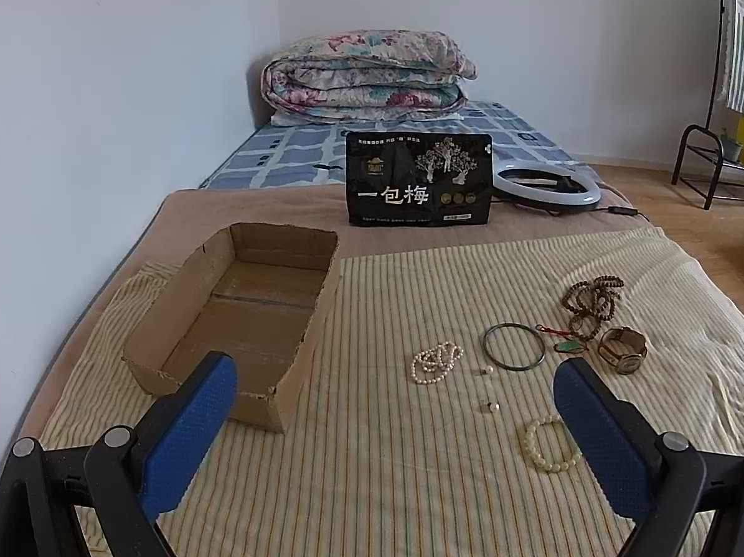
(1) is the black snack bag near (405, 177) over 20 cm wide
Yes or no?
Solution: no
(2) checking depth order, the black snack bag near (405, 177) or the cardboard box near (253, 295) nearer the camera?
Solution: cardboard box
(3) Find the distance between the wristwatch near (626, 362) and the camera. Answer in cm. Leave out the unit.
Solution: 34.5
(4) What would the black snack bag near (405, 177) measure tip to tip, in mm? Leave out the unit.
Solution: 234
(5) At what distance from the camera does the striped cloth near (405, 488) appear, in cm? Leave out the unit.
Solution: 26.3
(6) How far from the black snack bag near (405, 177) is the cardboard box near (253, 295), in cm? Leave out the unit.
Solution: 29.8
